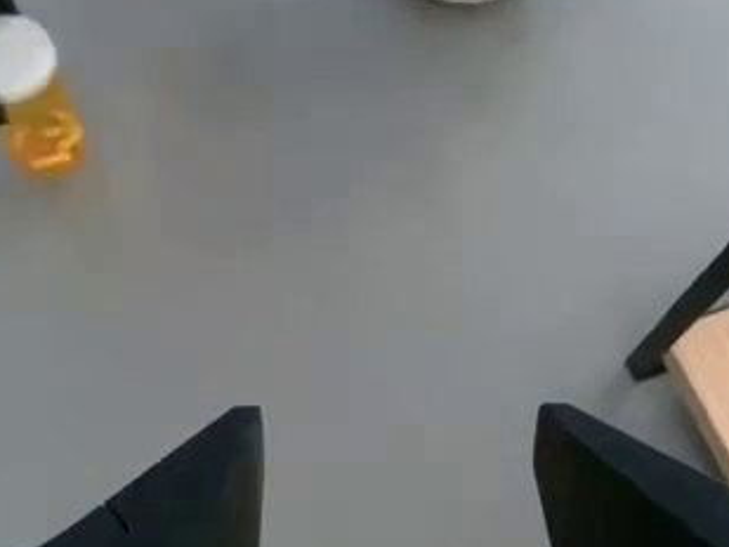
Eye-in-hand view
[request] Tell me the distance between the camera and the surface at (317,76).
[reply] 16.6 inches
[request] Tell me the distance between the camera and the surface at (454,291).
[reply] 14.5 inches
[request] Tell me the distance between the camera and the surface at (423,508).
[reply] 12.8 inches
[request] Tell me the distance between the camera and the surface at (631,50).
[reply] 16.7 inches
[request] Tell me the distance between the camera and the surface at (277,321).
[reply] 14.3 inches
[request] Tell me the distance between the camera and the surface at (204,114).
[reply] 16.3 inches
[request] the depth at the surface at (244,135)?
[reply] 16.0 inches
